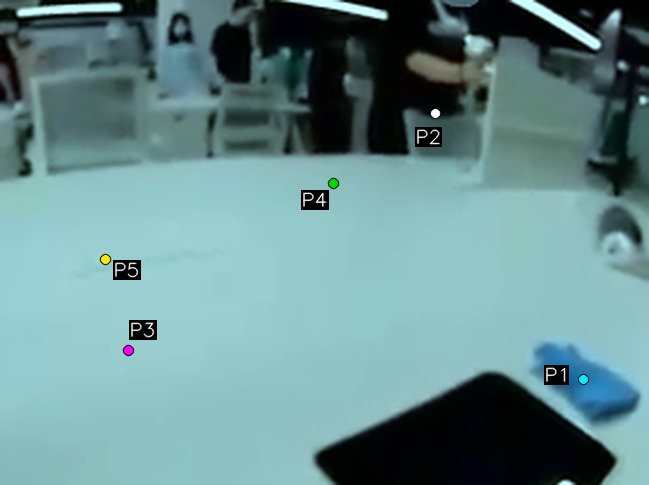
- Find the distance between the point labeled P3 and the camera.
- 16.1 inches
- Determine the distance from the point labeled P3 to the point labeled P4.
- 30.8 inches
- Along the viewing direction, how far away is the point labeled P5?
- 23.1 inches
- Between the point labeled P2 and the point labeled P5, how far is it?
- 56.5 inches
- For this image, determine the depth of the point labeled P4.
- 44.5 inches
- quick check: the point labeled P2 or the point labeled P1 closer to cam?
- The point labeled P1
